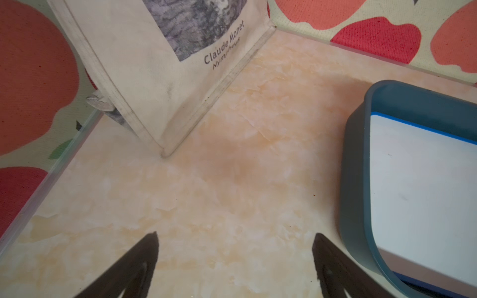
required lateral move for the box at x=353, y=180: Right.
end effector to the box at x=353, y=180 axial: 4.0 inches.
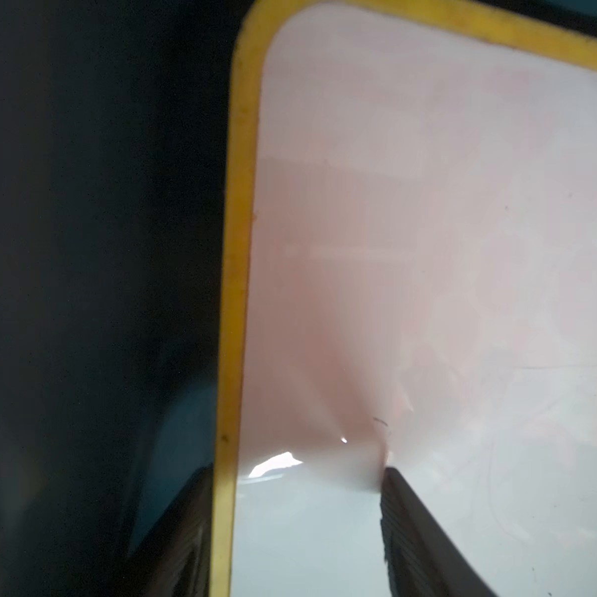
required lateral move for the yellow-rimmed whiteboard at x=499, y=257: Right.
end effector to the yellow-rimmed whiteboard at x=499, y=257 axial: 0.7 inches.
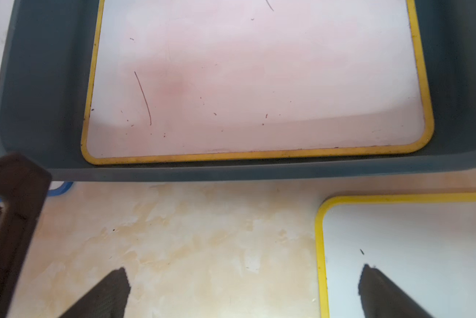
end effector to the yellow-rimmed whiteboard at x=250, y=58 axial: 6.9 inches.
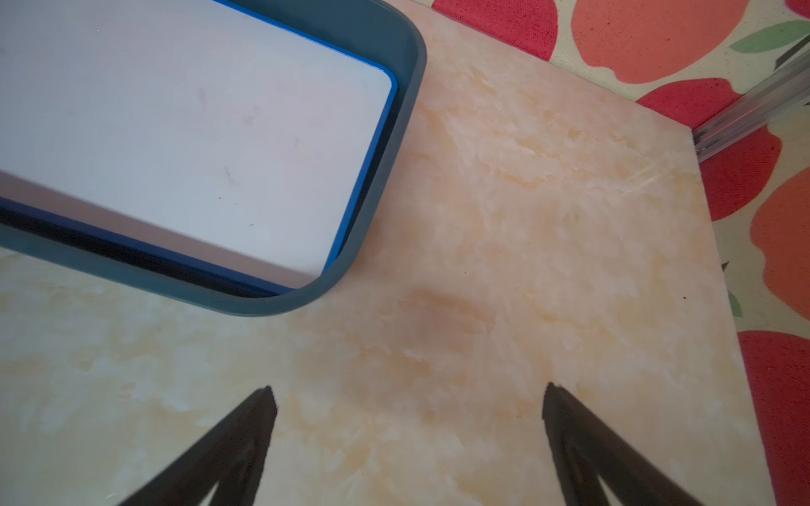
end effector to the box at x=394, y=145 axial: 5.2 inches.
